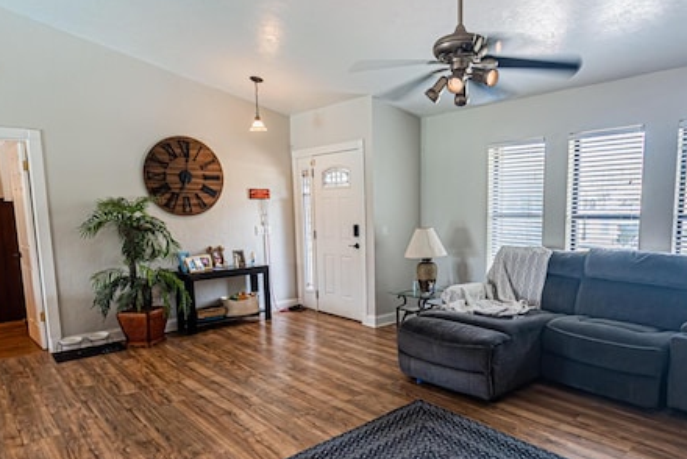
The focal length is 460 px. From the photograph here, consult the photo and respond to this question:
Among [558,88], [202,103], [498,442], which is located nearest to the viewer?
[498,442]

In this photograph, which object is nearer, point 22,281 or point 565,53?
point 565,53

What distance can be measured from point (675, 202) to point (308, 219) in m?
4.18

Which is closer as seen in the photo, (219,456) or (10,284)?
(219,456)

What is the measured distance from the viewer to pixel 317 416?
3.12 m

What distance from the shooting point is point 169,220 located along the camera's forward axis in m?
5.58

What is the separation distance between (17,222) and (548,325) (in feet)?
18.6

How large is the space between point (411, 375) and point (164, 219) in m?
3.46

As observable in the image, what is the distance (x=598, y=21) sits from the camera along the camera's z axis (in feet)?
10.1

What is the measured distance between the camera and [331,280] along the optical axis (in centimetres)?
602

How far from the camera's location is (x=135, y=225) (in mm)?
5005

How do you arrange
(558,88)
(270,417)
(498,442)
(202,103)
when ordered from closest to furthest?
(498,442) < (270,417) < (558,88) < (202,103)

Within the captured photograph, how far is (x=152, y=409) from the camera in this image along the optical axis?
11.0ft

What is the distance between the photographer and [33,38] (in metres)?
4.81

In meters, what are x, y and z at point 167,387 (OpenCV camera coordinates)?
(-1.40, 1.29, 3.77)

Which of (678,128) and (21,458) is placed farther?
(678,128)

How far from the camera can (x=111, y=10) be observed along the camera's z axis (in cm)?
427

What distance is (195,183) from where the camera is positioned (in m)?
5.71

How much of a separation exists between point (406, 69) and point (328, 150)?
1704 millimetres

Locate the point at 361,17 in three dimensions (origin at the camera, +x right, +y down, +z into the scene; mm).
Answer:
(147, -1550, 3567)

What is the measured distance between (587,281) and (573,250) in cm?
58

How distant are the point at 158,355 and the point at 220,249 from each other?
1.60 metres

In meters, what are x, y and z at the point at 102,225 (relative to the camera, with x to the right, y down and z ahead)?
(-2.48, -0.02, 5.05)
